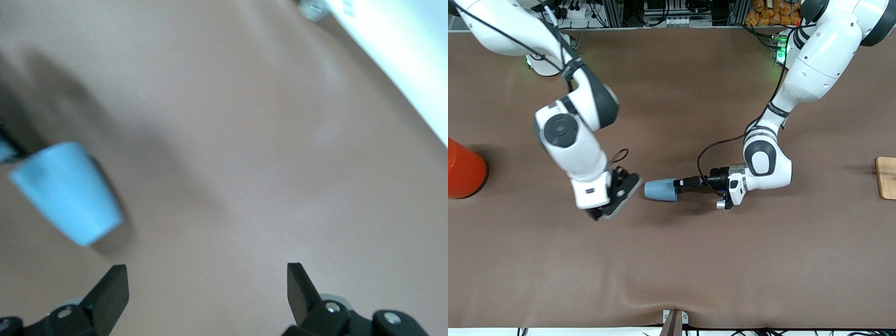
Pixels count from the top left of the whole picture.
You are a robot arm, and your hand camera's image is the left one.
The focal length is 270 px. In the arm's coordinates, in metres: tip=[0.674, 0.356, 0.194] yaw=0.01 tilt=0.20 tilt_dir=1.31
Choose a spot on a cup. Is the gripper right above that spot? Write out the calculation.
Cup: pixel (66, 192)
Where the gripper would land: (208, 227)
Offset right in the picture ≈ -0.153 m
Offset up in the picture ≈ 0.046 m
Picture right, in the arm's axes = (cos(yaw), sin(yaw)) = (cos(0.01), sin(0.01)) = (1.000, 0.010)
Picture up, in the arm's axes = (-sin(yaw), cos(yaw)) = (-0.010, 1.000)
Move = offset right * picture right + offset up * picture up = -0.153 * (1.000, 0.010) + 0.046 * (-0.010, 1.000) = (-0.153, 0.044) m
New position = tip + move = (0.674, 0.356) + (-0.153, 0.044) = (0.521, 0.400) m
Length of the move = sqrt((-0.153)^2 + 0.044^2) = 0.159 m
Lined up (within 0.02 m)? 0.159 >= 0.02, so no
